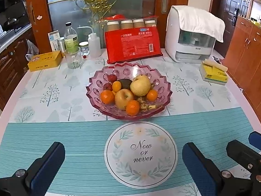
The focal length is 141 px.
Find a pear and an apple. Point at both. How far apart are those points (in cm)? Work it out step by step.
Pear: at (140, 85), depth ≈ 42.4 cm
Apple: at (124, 98), depth ≈ 42.8 cm
Difference in the image plane ≈ 6.4 cm
Depth difference = 42.8 - 42.4 = 0.4 cm
Straight-line distance = √(difference in the image plane² + depth difference²) = √(6.4² + 0.4²) = 6.4 cm
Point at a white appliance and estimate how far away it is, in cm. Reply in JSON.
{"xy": [192, 34], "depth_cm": 56.1}
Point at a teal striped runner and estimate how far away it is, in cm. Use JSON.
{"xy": [68, 138], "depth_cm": 39.4}
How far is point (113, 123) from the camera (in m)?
0.432
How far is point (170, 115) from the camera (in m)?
0.452
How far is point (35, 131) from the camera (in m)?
0.404
